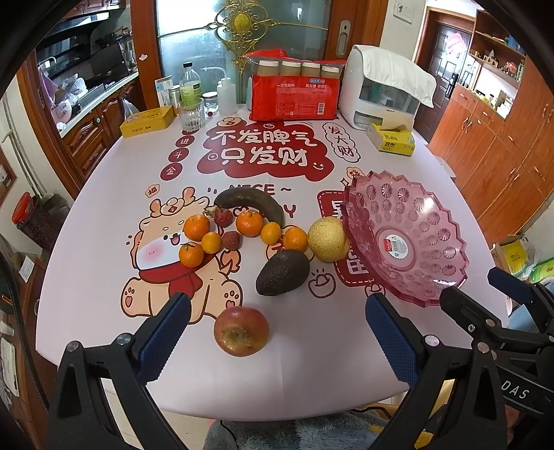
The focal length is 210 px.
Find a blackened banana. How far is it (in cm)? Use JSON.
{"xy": [249, 201], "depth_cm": 37.5}
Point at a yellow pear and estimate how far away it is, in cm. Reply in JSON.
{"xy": [327, 239], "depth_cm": 29.0}
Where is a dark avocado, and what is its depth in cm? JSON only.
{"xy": [282, 272], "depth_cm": 27.9}
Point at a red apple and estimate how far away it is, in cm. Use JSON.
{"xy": [241, 331], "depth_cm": 22.3}
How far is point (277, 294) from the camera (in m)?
0.288
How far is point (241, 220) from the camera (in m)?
0.337
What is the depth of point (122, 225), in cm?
35.5
